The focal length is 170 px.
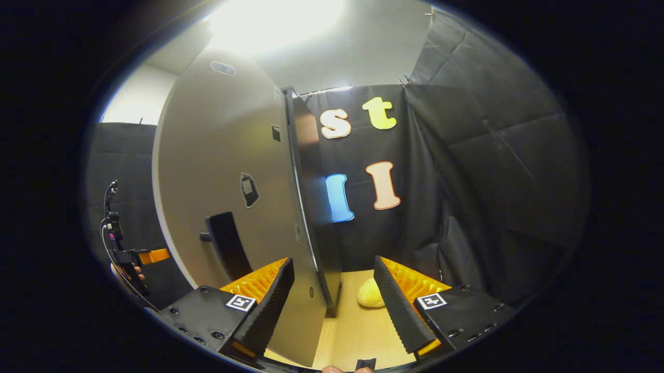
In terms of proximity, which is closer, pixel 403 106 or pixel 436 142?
pixel 436 142

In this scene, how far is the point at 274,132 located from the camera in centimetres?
31.8

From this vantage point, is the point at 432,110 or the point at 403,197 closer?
the point at 432,110

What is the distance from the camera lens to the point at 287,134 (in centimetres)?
38.3

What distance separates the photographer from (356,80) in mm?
920

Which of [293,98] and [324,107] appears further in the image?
[324,107]

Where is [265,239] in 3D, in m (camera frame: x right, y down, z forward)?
(-0.107, 0.087, 0.234)

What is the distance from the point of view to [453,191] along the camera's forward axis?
66.6 centimetres

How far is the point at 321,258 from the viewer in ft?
1.392

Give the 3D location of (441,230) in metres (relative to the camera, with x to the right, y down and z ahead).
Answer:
(0.641, 0.269, 0.803)

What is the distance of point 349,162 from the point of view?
35.71 inches

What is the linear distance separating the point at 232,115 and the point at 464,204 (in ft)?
2.888

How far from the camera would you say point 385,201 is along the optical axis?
2.998 feet

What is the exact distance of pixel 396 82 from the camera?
90.5 centimetres

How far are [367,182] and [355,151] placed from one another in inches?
8.45

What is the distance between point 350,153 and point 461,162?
1.943 feet

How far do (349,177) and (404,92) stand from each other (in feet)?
2.657

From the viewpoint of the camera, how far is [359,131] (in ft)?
2.986

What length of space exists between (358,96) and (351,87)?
3.89 inches

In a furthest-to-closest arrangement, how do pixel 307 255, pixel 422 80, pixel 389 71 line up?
1. pixel 389 71
2. pixel 422 80
3. pixel 307 255

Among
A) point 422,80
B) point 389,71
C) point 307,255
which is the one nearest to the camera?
point 307,255

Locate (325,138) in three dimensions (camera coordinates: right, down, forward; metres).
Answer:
(-0.044, -0.334, 0.891)

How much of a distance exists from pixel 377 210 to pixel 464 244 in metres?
0.553
